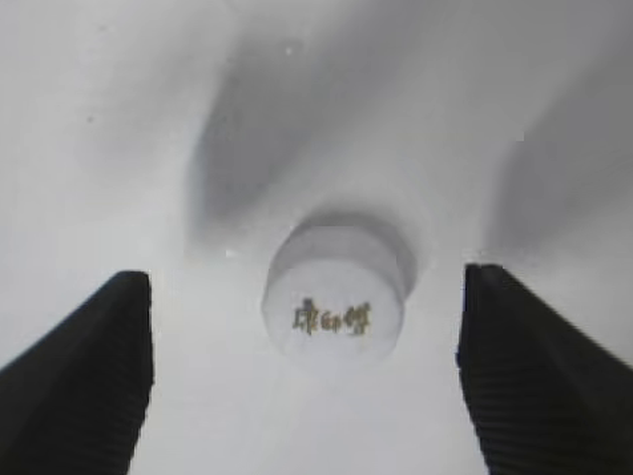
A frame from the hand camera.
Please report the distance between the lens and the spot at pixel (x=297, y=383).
roughly 155 millimetres
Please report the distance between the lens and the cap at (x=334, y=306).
roughly 131 millimetres
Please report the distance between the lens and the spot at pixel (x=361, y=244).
roughly 132 millimetres
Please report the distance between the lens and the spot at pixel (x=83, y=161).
roughly 131 millimetres
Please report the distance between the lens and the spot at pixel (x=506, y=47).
roughly 112 millimetres
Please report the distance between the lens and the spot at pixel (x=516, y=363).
roughly 95 millimetres
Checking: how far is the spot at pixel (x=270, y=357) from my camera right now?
roughly 152 millimetres
